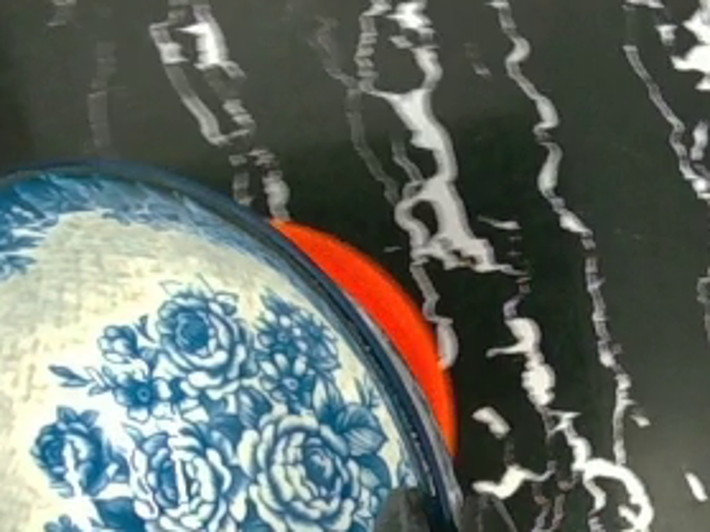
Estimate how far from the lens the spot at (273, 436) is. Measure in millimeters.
Maybe 183 mm.
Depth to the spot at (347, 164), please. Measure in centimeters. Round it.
33 cm, roughly.
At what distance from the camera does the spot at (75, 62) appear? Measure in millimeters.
340 mm, roughly.
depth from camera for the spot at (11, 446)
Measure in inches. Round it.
The depth is 7 in.
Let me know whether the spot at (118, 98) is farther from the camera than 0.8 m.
No.
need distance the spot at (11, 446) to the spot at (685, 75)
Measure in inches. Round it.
About 9 in.
